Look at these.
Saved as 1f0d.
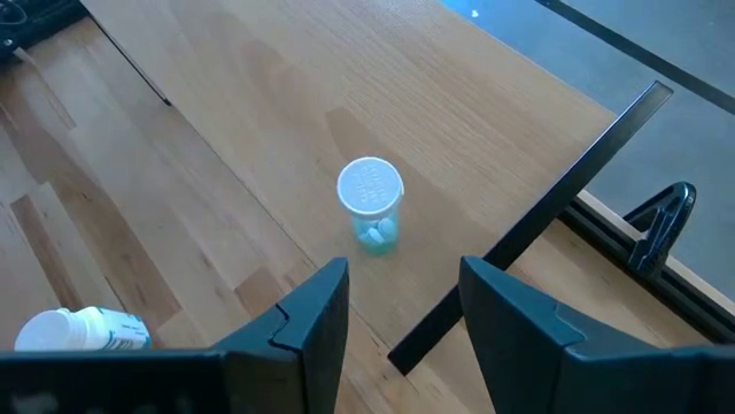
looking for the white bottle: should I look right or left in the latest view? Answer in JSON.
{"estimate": "left"}
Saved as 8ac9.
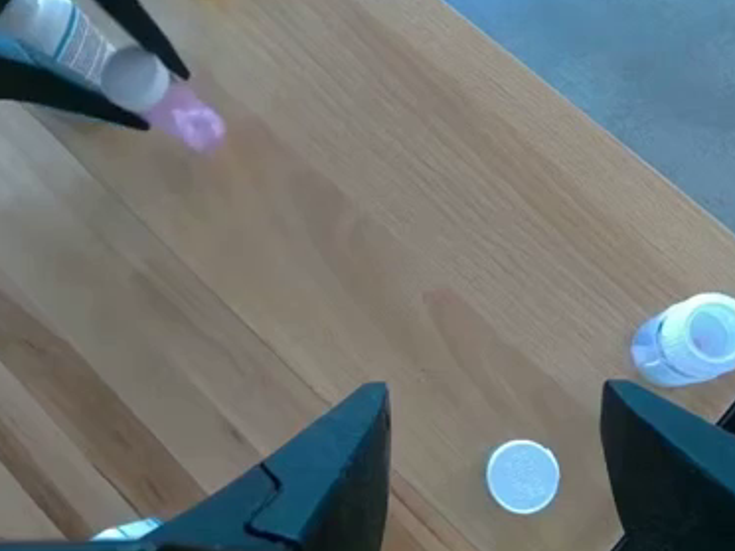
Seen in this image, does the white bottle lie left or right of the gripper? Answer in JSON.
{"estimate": "right"}
